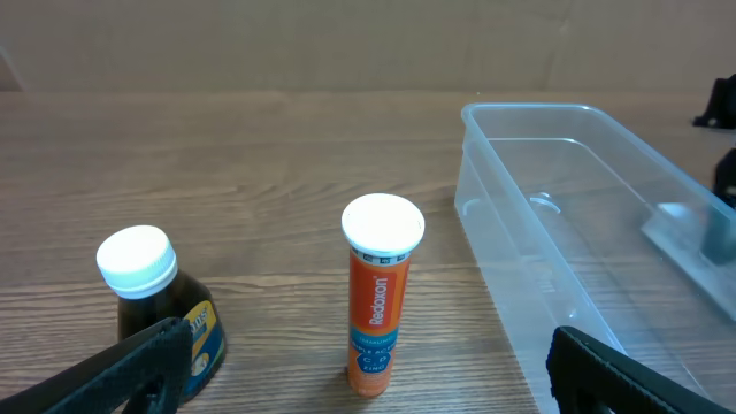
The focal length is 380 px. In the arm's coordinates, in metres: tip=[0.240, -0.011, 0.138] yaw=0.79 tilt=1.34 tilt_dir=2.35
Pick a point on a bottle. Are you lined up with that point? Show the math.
Bottle: pixel (159, 292)
Going straight down, the gripper lands: below the picture
Gap right in the picture ≈ -0.097 m
Gap up in the picture ≈ 0.058 m
Picture right, in the arm's axes = (cos(yaw), sin(yaw)) = (cos(0.79), sin(0.79)) = (0.704, 0.710)
Picture up, in the arm's axes = (-sin(yaw), cos(yaw)) = (-0.710, 0.704)
Move = gap right × picture right + gap up × picture up = -0.097 × (0.704, 0.710) + 0.058 × (-0.710, 0.704) = (-0.109, -0.028) m
Target = tip + move = (0.240, -0.011) + (-0.109, -0.028) = (0.131, -0.039) m
Distance to move = √((-0.109)² + (-0.028)²) = 0.113 m
Lined up (within 0.02 m)? 0.113 ≥ 0.02, so no
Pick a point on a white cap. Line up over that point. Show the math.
White cap: pixel (136, 257)
Going straight down, the gripper lands: below the picture
Gap right in the picture ≈ -0.102 m
Gap up in the picture ≈ 0.061 m
Picture right, in the arm's axes = (cos(yaw), sin(yaw)) = (cos(0.79), sin(0.79)) = (0.704, 0.710)
Picture up, in the arm's axes = (-sin(yaw), cos(yaw)) = (-0.710, 0.704)
Move = gap right × picture right + gap up × picture up = -0.102 × (0.704, 0.710) + 0.061 × (-0.710, 0.704) = (-0.115, -0.029) m
Target = tip + move = (0.240, -0.011) + (-0.115, -0.029) = (0.125, -0.040) m
Distance to move = √((-0.115)² + (-0.029)²) = 0.119 m
Already lined up (within 0.02 m)? 0.119 ≥ 0.02, so no
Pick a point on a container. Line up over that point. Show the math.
Container: pixel (589, 220)
Going straight down, the gripper lands: below the picture
Gap right in the picture ≈ 0.216 m
Gap up in the picture ≈ 0.217 m
Picture right, in the arm's axes = (cos(yaw), sin(yaw)) = (cos(0.79), sin(0.79)) = (0.704, 0.710)
Picture up, in the arm's axes = (-sin(yaw), cos(yaw)) = (-0.710, 0.704)
Move = gap right × picture right + gap up × picture up = 0.216 × (0.704, 0.710) + 0.217 × (-0.710, 0.704) = (-0.002, 0.306) m
Target = tip + move = (0.240, -0.011) + (-0.002, 0.306) = (0.238, 0.295) m
Distance to move = √((-0.002)² + 0.306²) = 0.306 m
Already lined up (within 0.02 m)? 0.306 ≥ 0.02, so no
